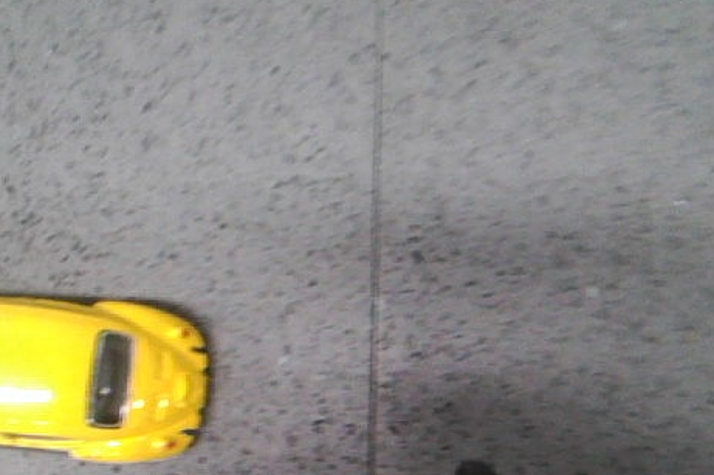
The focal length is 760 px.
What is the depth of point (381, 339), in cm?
23.8
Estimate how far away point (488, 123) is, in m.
0.249
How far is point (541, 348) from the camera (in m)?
0.236
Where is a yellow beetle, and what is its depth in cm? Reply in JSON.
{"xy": [101, 382], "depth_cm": 20.7}
